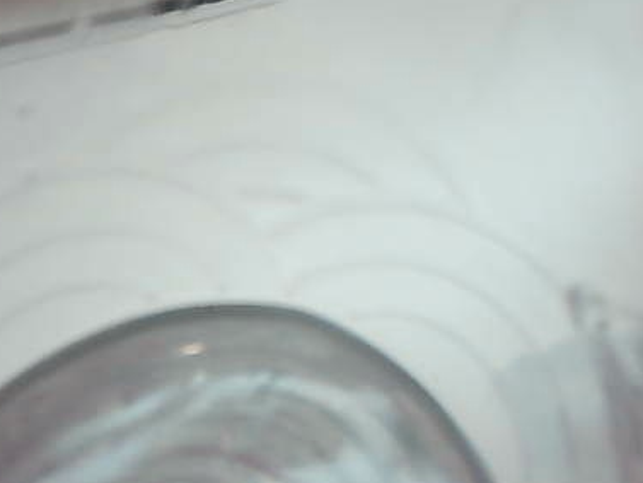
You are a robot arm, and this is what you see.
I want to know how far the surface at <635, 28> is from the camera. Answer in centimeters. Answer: Approx. 57.4 cm.
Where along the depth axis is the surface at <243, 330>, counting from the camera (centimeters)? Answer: Approx. 26.8 cm.
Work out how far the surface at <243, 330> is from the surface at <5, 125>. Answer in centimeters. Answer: Approx. 15.0 cm.
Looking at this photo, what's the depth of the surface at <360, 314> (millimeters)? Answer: Approx. 281 mm.
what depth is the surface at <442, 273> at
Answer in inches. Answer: Approx. 12.2 in.
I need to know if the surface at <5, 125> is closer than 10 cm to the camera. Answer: No.
